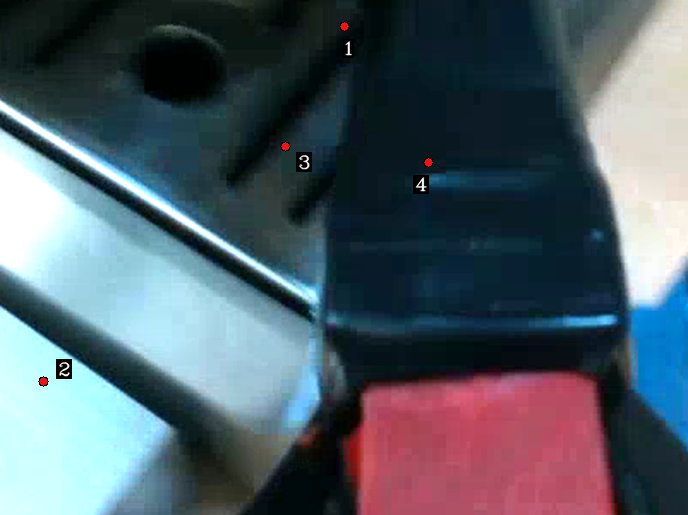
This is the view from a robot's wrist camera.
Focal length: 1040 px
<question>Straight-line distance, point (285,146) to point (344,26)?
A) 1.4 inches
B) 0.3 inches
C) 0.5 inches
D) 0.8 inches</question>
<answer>A</answer>
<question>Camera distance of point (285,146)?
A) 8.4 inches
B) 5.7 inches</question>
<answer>A</answer>
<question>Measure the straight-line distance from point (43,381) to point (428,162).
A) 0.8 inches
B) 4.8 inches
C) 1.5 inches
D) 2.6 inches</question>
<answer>B</answer>
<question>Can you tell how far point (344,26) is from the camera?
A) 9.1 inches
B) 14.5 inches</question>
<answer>A</answer>
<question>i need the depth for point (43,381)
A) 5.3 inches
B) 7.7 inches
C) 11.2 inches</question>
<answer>B</answer>
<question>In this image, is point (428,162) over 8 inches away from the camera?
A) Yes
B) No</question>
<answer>B</answer>
